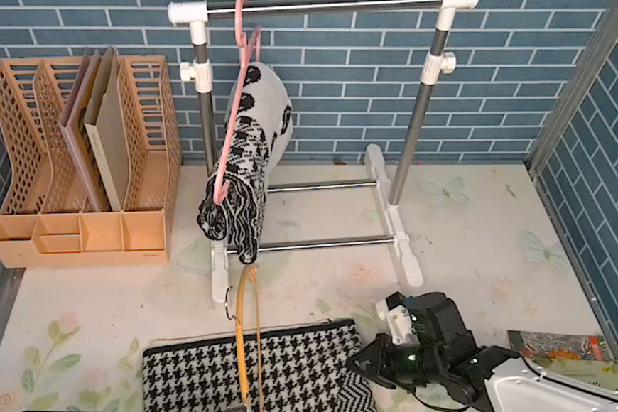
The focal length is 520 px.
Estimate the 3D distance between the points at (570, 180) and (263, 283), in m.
0.716
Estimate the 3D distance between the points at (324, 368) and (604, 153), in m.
0.703
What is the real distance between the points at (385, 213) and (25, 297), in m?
0.739
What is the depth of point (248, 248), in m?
0.912
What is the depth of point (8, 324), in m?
0.967
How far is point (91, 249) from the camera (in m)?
1.040
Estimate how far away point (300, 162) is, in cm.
126.9
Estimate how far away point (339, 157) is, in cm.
126.3
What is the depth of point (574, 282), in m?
1.043
